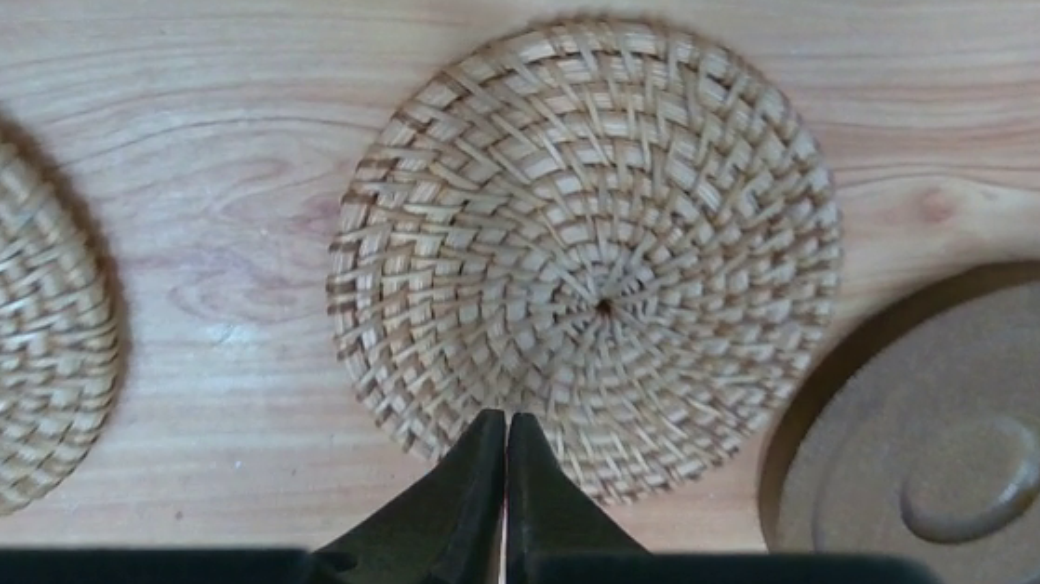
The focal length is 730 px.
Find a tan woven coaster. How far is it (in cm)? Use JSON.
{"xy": [586, 240], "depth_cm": 14.6}
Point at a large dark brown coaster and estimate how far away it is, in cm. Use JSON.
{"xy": [962, 436], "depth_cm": 17.7}
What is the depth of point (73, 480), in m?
0.159
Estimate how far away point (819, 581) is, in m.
0.033
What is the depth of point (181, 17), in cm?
12.3
